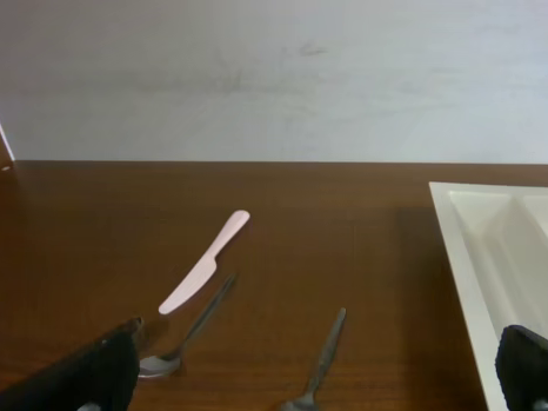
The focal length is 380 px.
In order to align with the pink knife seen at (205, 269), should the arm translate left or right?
left
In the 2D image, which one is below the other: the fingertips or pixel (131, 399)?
Pixel (131, 399).
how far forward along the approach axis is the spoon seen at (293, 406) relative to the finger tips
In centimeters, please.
10.2
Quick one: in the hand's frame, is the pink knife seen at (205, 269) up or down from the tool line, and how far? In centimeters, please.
14.6 down
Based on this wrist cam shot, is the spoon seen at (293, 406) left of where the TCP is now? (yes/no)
Yes.
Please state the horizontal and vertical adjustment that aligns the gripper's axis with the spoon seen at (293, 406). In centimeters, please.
1.8 left; 15.8 down
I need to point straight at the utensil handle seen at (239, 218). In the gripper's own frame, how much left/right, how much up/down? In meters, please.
0.098 left; 0.136 down
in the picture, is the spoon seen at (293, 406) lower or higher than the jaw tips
Lower.
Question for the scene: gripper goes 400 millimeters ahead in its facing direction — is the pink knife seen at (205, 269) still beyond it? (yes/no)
No.
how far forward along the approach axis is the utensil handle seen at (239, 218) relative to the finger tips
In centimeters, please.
33.8
